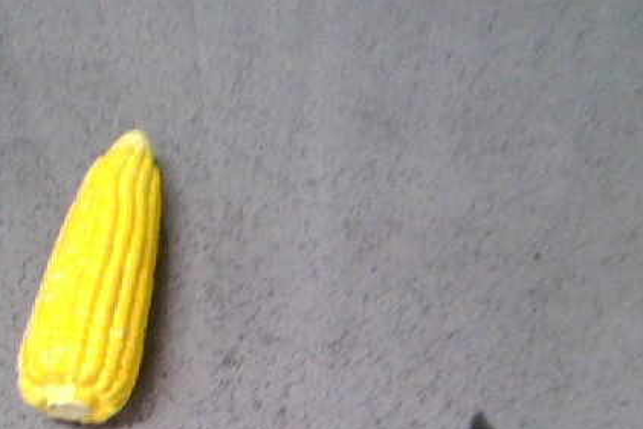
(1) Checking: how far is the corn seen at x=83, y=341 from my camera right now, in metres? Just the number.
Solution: 0.310
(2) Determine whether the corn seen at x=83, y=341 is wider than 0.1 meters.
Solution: No.
